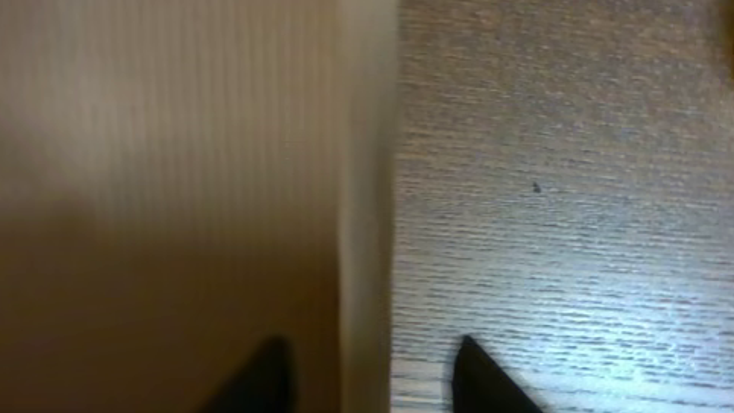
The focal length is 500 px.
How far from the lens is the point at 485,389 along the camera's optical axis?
0.232ft

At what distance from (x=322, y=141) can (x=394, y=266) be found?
1.72 inches

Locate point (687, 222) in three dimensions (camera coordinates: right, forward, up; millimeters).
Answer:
(99, 149, -5)

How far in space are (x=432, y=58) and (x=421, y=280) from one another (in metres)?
0.066

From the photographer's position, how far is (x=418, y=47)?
0.135 meters

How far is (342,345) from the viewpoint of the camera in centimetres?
15.7

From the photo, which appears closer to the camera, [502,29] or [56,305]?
[502,29]

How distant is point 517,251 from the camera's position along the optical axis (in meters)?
0.151

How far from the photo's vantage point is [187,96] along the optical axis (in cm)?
13.7

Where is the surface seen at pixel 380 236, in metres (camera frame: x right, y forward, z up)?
(0.004, 0.148, -0.009)

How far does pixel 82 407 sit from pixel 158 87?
0.107m

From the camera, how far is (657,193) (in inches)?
5.76

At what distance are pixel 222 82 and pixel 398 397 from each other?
0.113 metres

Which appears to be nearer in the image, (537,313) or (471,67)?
(471,67)

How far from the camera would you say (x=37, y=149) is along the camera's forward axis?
141mm

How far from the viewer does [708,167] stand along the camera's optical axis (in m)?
0.144

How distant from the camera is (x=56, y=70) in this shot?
0.446ft

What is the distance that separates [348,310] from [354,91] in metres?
0.066

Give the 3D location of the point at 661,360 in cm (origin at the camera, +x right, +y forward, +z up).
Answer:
(9.7, 16.2, -5.1)

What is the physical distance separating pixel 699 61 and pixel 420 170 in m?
0.086
